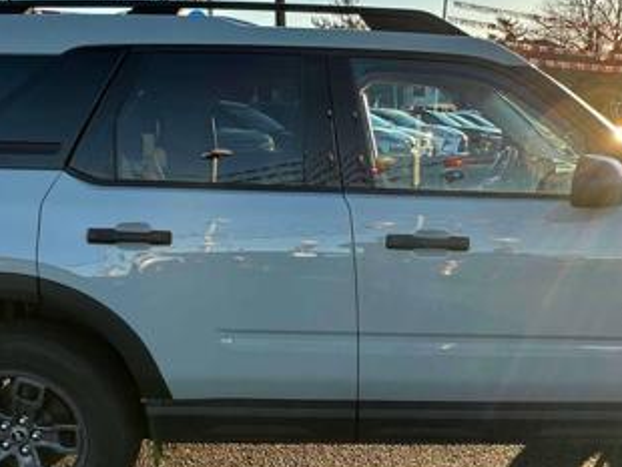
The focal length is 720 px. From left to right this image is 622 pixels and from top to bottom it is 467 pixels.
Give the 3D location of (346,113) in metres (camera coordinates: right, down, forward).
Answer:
(0.14, -0.45, 2.76)

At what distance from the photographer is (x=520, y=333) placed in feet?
8.51

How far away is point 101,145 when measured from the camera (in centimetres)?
280

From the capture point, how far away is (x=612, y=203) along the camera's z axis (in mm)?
2495

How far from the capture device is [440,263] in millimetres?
2572

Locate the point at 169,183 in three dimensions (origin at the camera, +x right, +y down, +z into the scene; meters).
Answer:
(-0.51, -0.18, 2.74)

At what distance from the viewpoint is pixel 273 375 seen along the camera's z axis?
2.74 meters

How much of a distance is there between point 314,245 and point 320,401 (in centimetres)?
62

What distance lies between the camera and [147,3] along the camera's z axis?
9.87 ft

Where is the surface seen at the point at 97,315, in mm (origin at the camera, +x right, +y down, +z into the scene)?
(-771, 305, 2744)

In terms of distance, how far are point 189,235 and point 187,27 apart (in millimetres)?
810

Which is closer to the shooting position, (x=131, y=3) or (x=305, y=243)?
(x=305, y=243)

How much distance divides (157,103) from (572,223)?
160cm

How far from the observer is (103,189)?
2741 millimetres

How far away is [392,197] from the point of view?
263 cm

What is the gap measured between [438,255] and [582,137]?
0.72m

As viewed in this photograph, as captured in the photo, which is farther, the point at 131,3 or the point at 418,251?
the point at 131,3

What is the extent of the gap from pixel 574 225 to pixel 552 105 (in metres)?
0.48

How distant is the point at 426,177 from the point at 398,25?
67cm

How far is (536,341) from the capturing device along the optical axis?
8.52 ft
